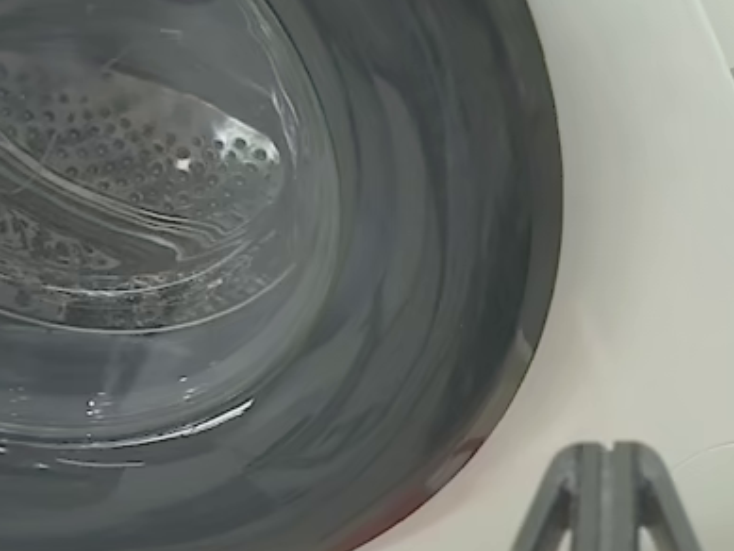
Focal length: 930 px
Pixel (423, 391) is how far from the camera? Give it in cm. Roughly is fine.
48

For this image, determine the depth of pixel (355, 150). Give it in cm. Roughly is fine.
45

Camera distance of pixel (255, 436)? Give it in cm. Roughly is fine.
51

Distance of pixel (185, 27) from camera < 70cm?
yes

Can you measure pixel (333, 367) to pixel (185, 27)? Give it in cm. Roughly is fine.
16

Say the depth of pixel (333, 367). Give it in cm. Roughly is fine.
49

